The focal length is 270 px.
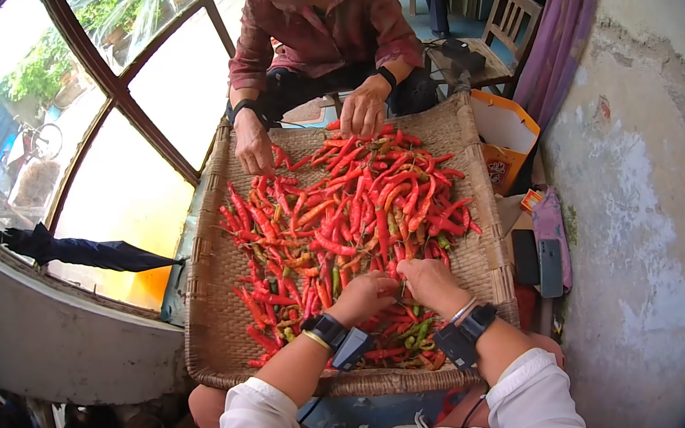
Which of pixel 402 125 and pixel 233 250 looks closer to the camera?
pixel 233 250

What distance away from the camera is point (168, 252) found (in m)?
0.924

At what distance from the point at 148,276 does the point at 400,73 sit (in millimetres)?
1067

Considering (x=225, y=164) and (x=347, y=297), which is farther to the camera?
(x=225, y=164)

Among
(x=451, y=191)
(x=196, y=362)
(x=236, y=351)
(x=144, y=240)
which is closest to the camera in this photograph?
(x=196, y=362)

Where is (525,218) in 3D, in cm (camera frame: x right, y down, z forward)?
(53.2, 1.8, 64.6)

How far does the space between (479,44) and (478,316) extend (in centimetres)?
101.0

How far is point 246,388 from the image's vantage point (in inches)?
11.28

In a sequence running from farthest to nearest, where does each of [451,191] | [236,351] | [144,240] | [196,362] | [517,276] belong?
[144,240] > [517,276] > [451,191] > [236,351] > [196,362]

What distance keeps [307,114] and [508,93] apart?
2.896 ft

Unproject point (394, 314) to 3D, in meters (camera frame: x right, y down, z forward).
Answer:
(0.099, 0.193, 0.478)

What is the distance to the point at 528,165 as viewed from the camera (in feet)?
2.717

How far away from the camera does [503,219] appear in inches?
26.02

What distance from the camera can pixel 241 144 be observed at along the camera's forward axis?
514 millimetres

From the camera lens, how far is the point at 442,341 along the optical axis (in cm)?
30.9

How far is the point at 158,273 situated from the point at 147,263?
11.7 cm

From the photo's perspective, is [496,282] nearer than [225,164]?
Yes

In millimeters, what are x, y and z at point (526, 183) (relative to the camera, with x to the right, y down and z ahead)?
(741, -114, 890)

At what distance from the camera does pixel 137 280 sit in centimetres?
75.3

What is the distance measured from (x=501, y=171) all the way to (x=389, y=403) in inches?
30.33

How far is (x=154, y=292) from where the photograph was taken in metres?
0.822

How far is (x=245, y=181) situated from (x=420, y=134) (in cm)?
43.8

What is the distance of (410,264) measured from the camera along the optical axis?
1.391 feet
